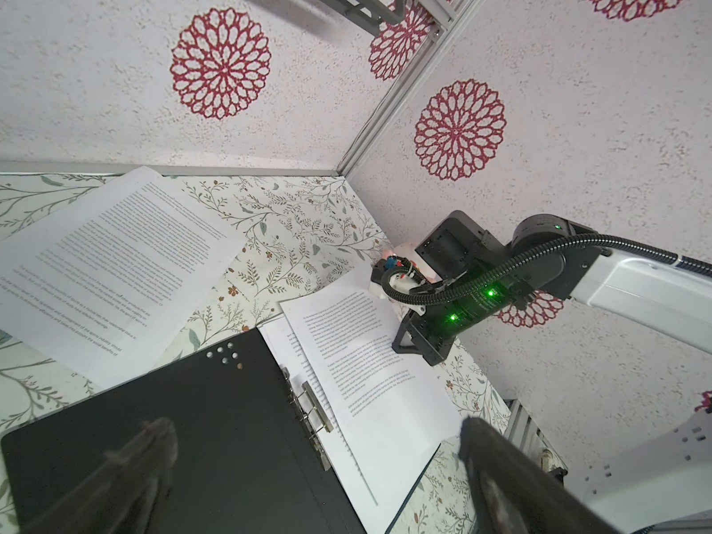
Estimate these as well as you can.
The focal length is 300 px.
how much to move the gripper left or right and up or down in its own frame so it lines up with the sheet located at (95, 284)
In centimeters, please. 27.4 centimeters left, 9.4 centimeters down
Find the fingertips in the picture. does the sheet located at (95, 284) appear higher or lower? higher
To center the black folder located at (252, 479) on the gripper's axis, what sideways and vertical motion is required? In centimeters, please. 7.9 centimeters left, 26.8 centimeters down
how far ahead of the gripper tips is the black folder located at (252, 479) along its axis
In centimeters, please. about 14.0 centimeters
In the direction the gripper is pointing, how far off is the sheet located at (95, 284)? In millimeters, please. about 256 millimeters
